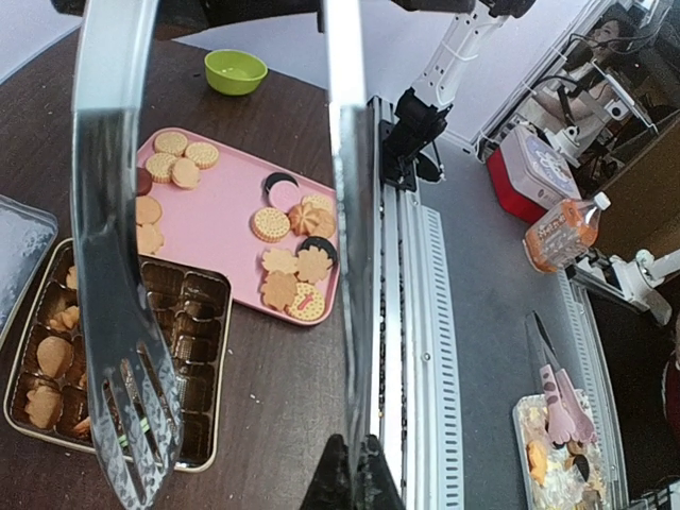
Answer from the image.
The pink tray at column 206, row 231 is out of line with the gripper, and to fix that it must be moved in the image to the right.
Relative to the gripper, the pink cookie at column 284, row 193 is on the left.
